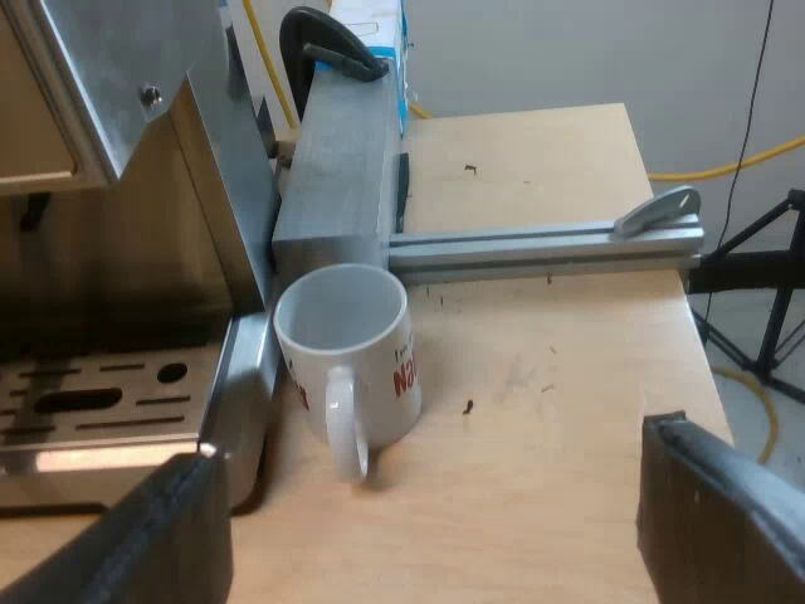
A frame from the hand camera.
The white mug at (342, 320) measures 7.3 cm across.
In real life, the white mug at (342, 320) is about 12.0 cm long.
